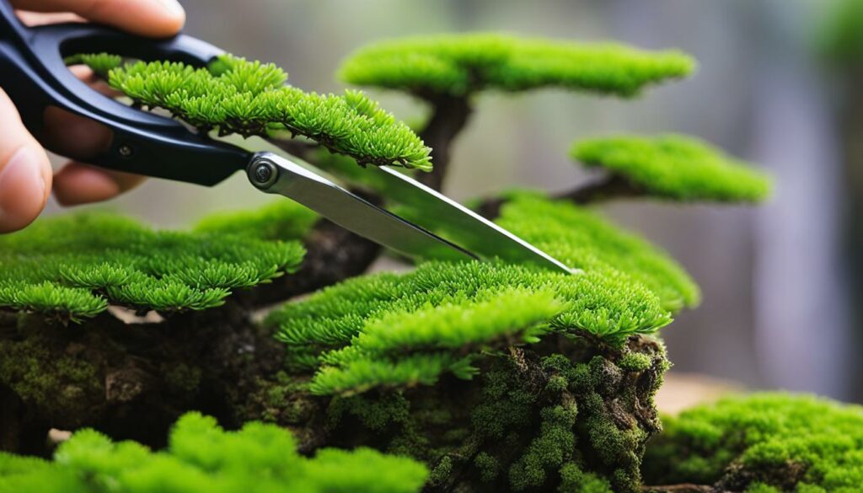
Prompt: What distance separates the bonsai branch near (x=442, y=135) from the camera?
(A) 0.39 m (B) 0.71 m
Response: A

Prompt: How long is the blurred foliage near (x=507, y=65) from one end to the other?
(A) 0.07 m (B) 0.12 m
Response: B

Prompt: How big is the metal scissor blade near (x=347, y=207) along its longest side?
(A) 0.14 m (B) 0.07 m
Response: B

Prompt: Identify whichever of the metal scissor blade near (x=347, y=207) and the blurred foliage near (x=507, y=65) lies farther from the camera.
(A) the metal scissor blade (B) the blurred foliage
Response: B

